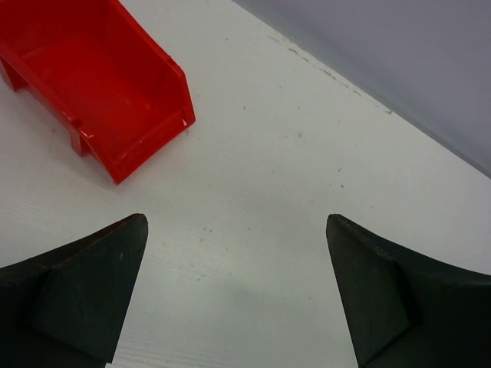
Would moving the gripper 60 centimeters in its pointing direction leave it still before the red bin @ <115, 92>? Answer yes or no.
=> No
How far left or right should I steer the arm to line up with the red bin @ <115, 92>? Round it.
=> 15 centimeters left
